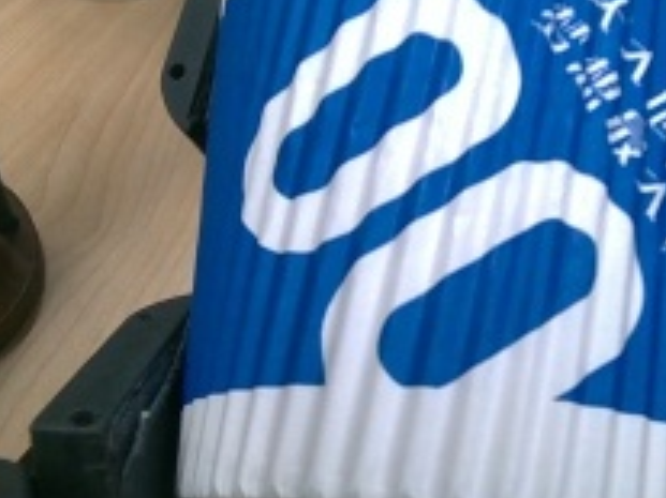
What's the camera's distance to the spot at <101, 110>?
Around 12.1 in
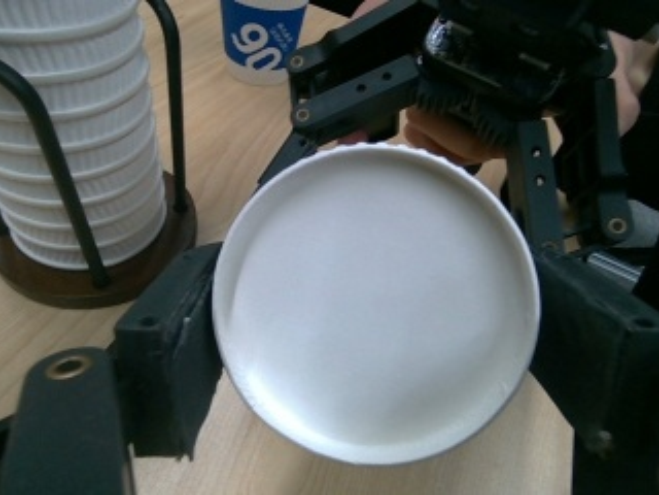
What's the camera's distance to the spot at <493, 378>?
Around 3.1 in
